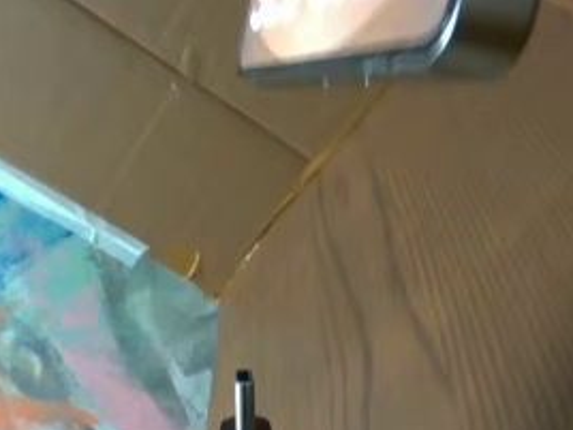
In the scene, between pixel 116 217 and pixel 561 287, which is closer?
pixel 561 287

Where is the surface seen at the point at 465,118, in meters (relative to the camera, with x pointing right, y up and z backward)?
(0.132, 0.071, -0.541)

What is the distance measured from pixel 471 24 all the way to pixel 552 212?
345 millimetres

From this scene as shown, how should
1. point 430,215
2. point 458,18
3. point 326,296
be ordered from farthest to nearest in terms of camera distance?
point 326,296 > point 430,215 > point 458,18

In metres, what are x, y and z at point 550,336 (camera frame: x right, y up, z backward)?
(0.123, -0.058, -0.331)

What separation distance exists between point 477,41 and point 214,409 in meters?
0.614

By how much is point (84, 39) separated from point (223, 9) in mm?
147

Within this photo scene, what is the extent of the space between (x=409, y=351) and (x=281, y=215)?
391mm

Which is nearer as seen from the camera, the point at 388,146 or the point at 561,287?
the point at 561,287

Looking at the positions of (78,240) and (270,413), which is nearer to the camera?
(270,413)

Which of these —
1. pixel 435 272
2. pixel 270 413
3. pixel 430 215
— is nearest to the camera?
pixel 435 272

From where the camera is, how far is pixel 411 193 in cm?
54.7

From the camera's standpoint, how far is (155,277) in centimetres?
85.2

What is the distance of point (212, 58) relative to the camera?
28.64 inches

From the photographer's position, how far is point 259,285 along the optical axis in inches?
28.62

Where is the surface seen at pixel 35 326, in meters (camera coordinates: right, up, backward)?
(-0.331, -0.146, -0.880)

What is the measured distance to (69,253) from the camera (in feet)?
2.743

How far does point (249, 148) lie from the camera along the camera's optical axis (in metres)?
0.769

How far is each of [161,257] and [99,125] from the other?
0.174 meters

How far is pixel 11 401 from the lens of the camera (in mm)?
933

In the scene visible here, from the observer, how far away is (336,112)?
753mm

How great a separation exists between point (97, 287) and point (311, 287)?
0.363 meters

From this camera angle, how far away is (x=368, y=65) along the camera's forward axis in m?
0.081
